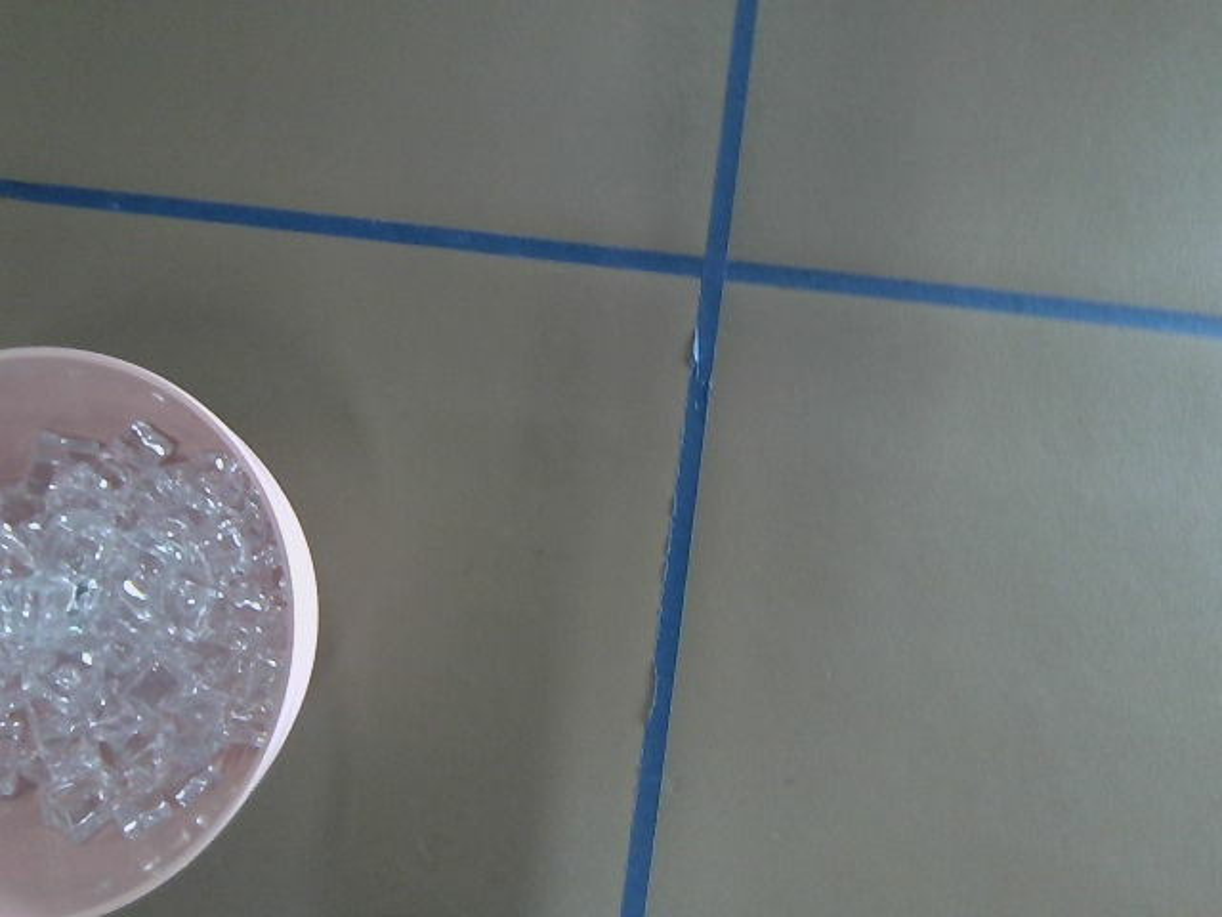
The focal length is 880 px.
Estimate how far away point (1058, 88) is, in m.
0.410
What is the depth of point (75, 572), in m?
0.358
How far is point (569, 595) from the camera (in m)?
0.394
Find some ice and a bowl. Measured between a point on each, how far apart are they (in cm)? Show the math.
Ice: at (142, 564), depth ≈ 36.0 cm
Bowl: at (73, 392), depth ≈ 34.5 cm
Difference across the image ≈ 7.2 cm
Depth difference = 36.0 − 34.5 = 1.5 cm
Straight-line distance = √(difference across the image² + depth difference²) = √(7.2² + 1.5²) = 7.4 cm
